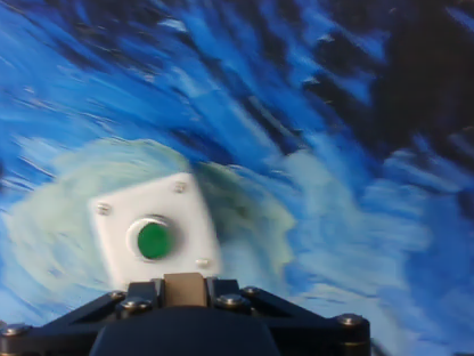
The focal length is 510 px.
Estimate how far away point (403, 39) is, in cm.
38.1
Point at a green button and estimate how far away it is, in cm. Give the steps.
Pixel: (153, 235)
Edge pixels: (141, 228), (166, 253)
Apparent size = sqrt((166 - 141)**2 + (253 - 228)**2) = 35 px
Physical size ~ 2.1 cm
Distance from the camera = focal length * physical size / apparent size = 510 * 2.1 / 35 = 30.6 cm
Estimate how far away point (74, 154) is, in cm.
39.6
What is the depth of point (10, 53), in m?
0.396
